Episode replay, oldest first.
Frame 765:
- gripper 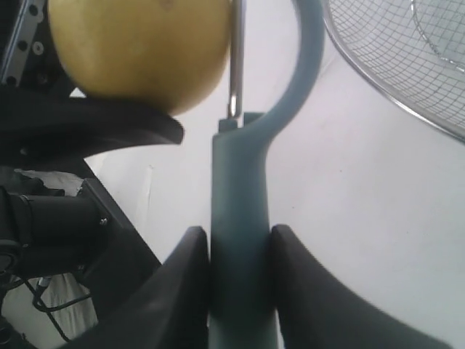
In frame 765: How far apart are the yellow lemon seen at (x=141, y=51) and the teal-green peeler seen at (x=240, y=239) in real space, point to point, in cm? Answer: 5.8 centimeters
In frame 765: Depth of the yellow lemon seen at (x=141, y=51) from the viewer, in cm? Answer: 9.4 centimeters
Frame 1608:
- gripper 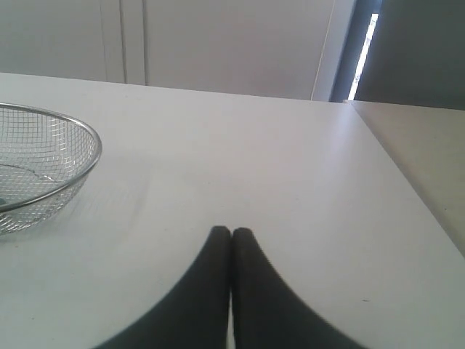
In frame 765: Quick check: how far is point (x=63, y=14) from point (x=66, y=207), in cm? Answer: 35.2 centimeters
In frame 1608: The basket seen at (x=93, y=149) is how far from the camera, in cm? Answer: 38.4 centimeters
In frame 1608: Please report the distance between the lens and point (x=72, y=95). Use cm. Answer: 62.7 centimeters
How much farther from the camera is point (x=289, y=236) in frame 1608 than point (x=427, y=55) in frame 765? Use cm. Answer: 10.6 centimeters
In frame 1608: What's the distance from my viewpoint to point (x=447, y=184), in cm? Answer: 48.9 centimeters
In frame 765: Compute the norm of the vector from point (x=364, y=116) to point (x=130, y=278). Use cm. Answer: 29.1 centimeters
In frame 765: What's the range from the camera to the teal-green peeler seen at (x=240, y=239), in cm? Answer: 10.2 centimeters
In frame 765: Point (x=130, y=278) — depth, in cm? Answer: 39.2 centimeters
